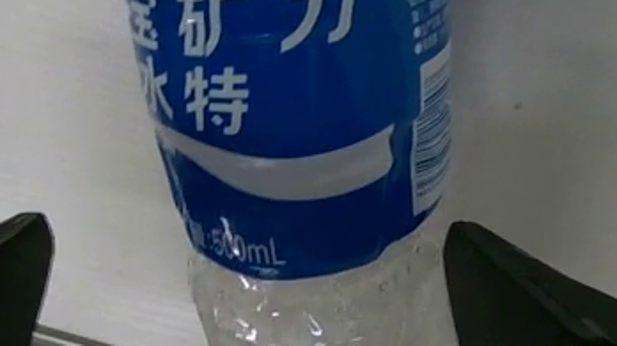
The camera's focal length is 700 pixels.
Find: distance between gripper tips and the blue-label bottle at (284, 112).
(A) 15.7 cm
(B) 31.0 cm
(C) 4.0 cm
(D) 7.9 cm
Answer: C
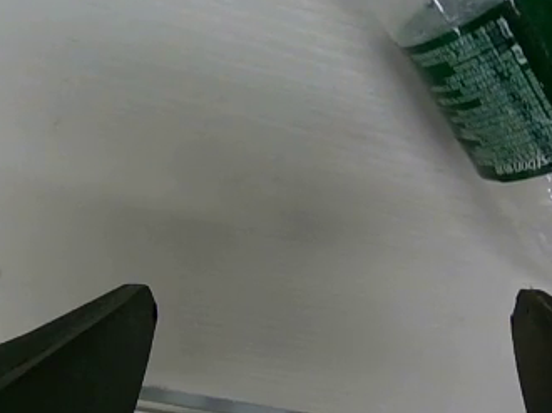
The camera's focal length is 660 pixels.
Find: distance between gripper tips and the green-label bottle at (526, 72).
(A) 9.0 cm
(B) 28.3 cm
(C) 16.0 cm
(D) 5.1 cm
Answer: A
